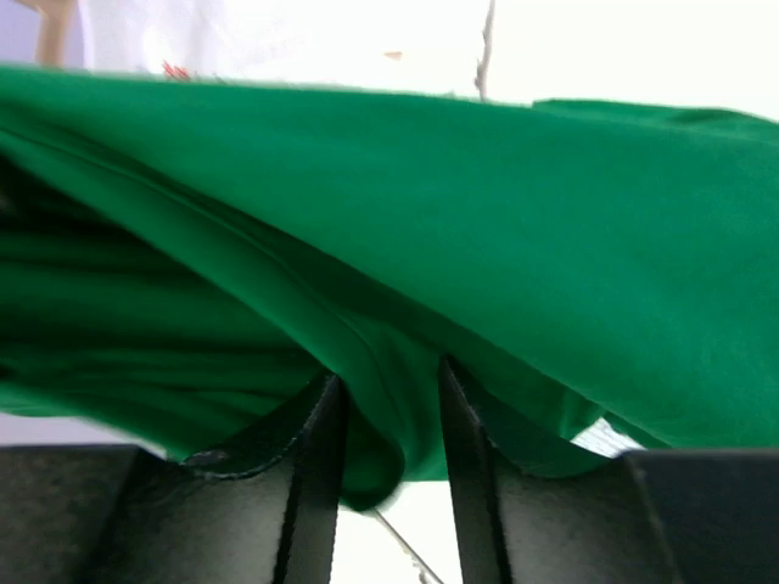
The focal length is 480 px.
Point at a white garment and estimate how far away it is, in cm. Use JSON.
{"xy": [398, 45], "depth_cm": 46.2}
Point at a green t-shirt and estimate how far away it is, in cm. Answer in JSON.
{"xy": [209, 242], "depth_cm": 12.7}
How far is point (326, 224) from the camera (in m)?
0.127
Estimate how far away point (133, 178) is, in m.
0.125
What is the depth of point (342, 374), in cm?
13.2
